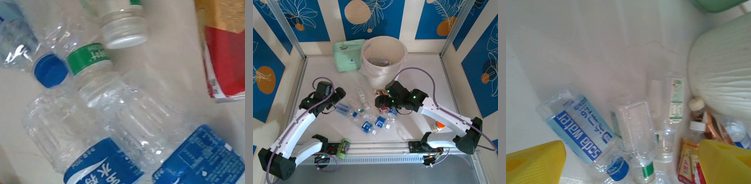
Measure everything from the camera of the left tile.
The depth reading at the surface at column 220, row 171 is 21.8 centimetres.
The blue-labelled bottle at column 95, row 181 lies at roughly 26.1 centimetres from the camera.
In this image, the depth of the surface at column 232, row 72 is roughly 20.5 centimetres.
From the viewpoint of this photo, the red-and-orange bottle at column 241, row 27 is 20.1 centimetres away.
